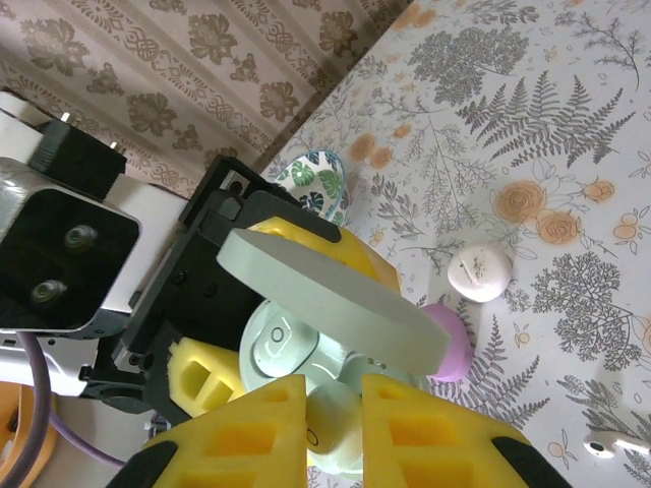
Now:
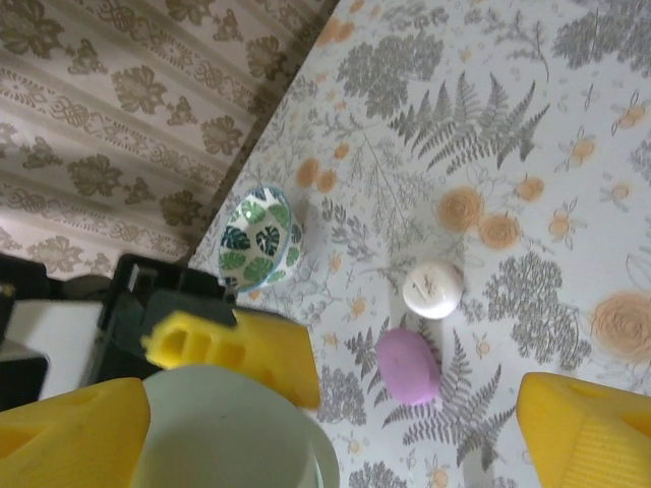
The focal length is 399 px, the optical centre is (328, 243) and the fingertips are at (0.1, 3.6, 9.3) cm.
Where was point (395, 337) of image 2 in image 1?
[433, 311]
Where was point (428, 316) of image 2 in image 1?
[470, 298]
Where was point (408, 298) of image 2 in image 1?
[452, 277]
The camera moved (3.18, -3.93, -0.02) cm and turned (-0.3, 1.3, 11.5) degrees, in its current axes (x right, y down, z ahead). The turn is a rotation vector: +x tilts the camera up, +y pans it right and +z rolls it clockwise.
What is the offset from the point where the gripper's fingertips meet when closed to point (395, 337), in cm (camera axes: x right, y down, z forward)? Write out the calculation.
Match in image 1: (433, 311)
Lens distortion: small
With the camera's turn undone = (433, 311) rotated by (0.3, -1.3, -11.5) degrees = (434, 287)
Parallax in y = 287 − 337 = -50 px
Pixels from centre = 287 − 243 = 44 px
Depth = (focal length × move down − pixels from centre × move ahead) / parallax = (399 × (-3.93) − 44 × (-0.02)) / (-50) = (-1568.07 − (-0.88)) / (-50) = -1567.19 / (-50) = 31.3 cm
Right of the camera = (x − centre x) × depth / focal length = (395 − 328) × 31.3 / 399 = 5.3 cm
Down from the camera = (y − centre y) × depth / focal length = (337 − 243) × 31.3 / 399 = 7.4 cm
From the fingertips = (right, down, depth) − fingertips = (5.3, 7.4, 31.3) − (0.1, 3.6, 9.3) = (5.2, 3.8, 22.0) cm
Would the fingertips close on that exact spot? no
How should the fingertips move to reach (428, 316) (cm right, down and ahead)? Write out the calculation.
Match in image 1: (470, 298)
Lens distortion: small
With the camera's turn undone = (470, 298) rotated by (0.3, -1.3, -11.5) degrees = (468, 267)
Parallax in y = 267 − 316 = -49 px
Pixels from centre = 267 − 243 = 24 px
Depth = (focal length × move down − pixels from centre × move ahead) / parallax = (399 × (-3.93) − 24 × (-0.02)) / (-49) = (-1568.07 − (-0.48)) / (-49) = -1567.59 / (-49) = 32.0 cm
Right of the camera = (x − centre x) × depth / focal length = (428 − 328) × 32.0 / 399 = 8.0 cm
Down from the camera = (y − centre y) × depth / focal length = (316 − 243) × 32.0 / 399 = 5.9 cm
From the fingertips = (right, down, depth) − fingertips = (8.0, 5.9, 32.0) − (0.1, 3.6, 9.3) = (7.9, 2.3, 22.7) cm
Would the fingertips close on that exact spot? no
